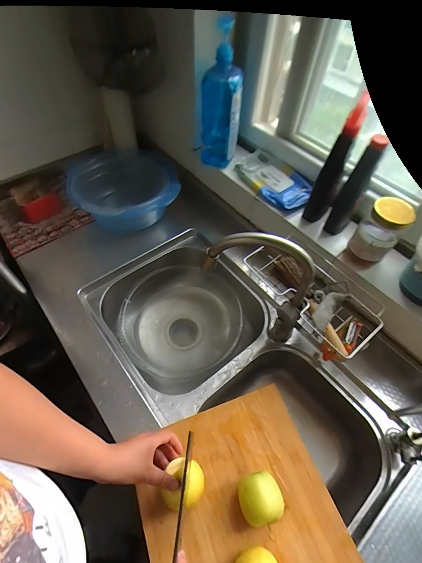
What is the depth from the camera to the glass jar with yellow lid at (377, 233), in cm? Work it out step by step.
Edge pixels: (402, 200), (361, 260)
Actual size across the line of sight ≈ 14.1 cm
Size in pixels = √((402 - 361)² + (260 - 200)²) = 73 px
Focal length ≈ 280 px
Distance = focal length × actual size / size in pixels = 280 × 14.1 / 73 = 54.1 cm
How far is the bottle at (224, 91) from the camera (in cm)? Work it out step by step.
Edge pixels: (221, 15), (221, 169)
Actual size across the line of sight ≈ 37.4 cm
Size in pixels = 169 - 15 = 154 px
Distance = focal length × actual size / size in pixels = 280 × 37.4 / 154 = 68.0 cm
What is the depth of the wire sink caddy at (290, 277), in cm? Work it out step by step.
Edge pixels: (257, 248), (370, 342)
Actual size across the line of sight ≈ 29.8 cm
Size in pixels = √((370 - 257)² + (342 - 248)²) = 147 px
Distance = focal length × actual size / size in pixels = 280 × 29.8 / 147 = 56.8 cm
